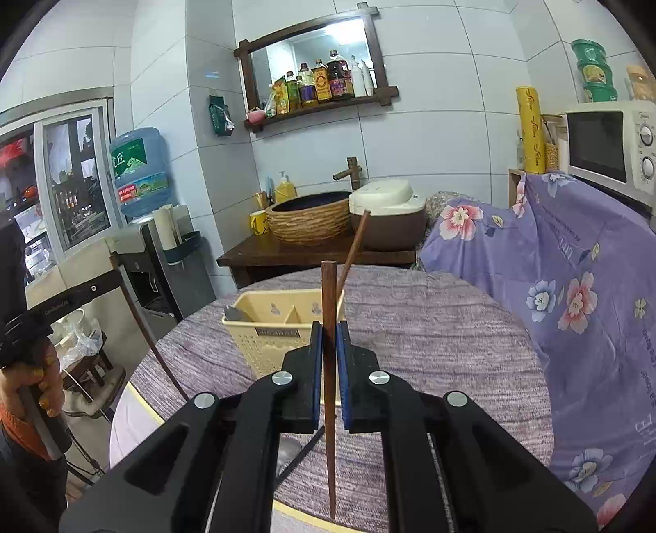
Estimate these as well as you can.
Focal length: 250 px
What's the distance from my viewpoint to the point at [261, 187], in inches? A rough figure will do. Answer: 52 inches.
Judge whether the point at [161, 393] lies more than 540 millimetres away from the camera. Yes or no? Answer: No.
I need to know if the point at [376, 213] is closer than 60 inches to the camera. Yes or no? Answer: Yes.
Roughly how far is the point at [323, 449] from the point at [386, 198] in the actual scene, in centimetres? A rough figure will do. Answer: 63 centimetres.
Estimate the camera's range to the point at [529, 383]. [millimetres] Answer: 247 millimetres.
